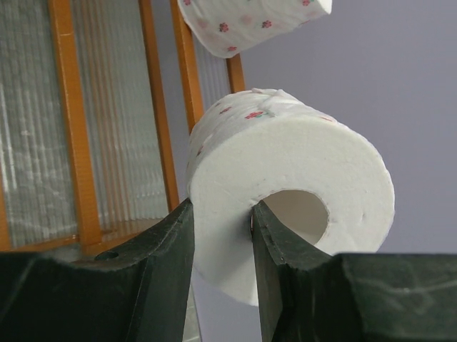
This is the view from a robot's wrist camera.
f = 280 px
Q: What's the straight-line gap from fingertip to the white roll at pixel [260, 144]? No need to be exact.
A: 0.04 m.
